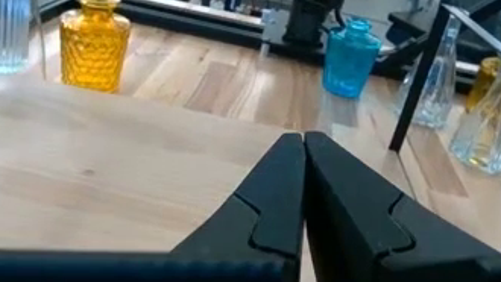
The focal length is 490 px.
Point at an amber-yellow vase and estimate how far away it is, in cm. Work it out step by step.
Position in the image: (96, 29)
Edges: (61, 32), (127, 45)
Apparent span = sqrt((127 - 61)^2 + (45 - 32)^2) = 67 px
Physical span: about 6.7 cm
Distance = focal length * physical span / apparent span = 490 * 6.7 / 67 = 49.0 cm
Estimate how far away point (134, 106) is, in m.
0.417
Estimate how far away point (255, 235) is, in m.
0.062
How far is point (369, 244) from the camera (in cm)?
6.1
